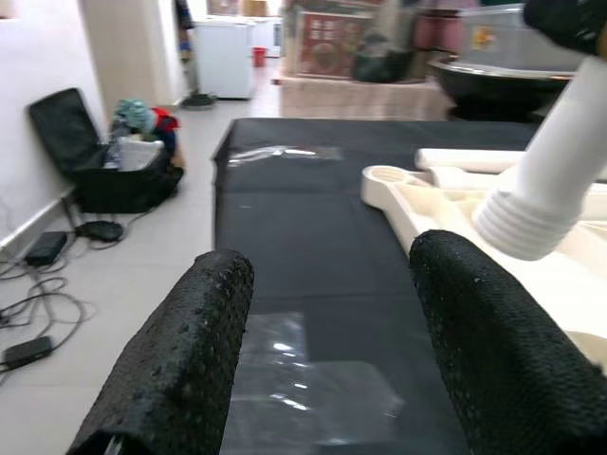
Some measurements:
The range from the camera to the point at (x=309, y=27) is 1.104 m.
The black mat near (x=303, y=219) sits 0.411 m from the camera.
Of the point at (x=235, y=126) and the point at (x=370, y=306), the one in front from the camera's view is the point at (x=370, y=306).
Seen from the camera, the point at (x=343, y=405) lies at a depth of 0.225 m.
